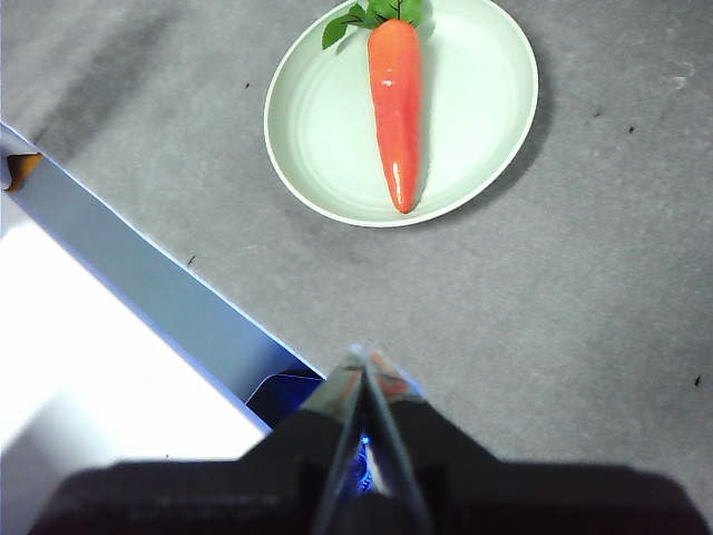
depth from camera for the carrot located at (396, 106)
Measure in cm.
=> 35.6 centimeters
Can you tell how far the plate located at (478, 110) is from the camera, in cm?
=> 36.8 centimeters
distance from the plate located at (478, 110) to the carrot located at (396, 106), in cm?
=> 6.2 centimeters
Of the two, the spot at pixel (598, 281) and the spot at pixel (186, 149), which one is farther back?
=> the spot at pixel (186, 149)
